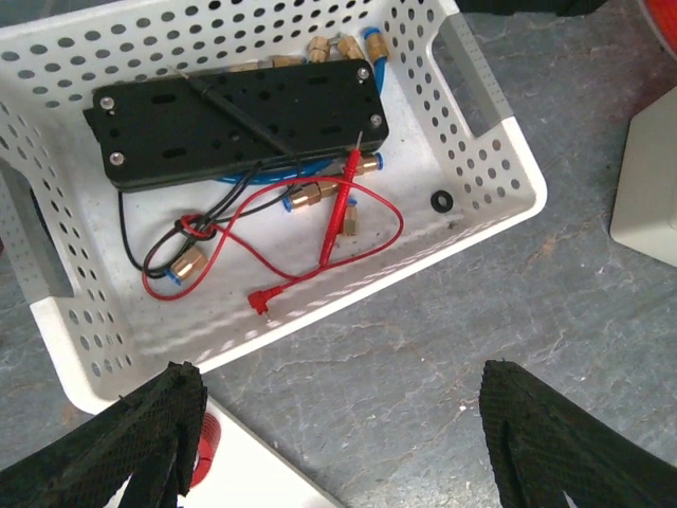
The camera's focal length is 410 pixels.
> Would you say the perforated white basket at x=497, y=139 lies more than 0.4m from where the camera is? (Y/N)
N
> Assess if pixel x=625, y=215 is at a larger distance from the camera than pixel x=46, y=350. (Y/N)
Y
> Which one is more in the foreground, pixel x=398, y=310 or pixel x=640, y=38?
pixel x=398, y=310
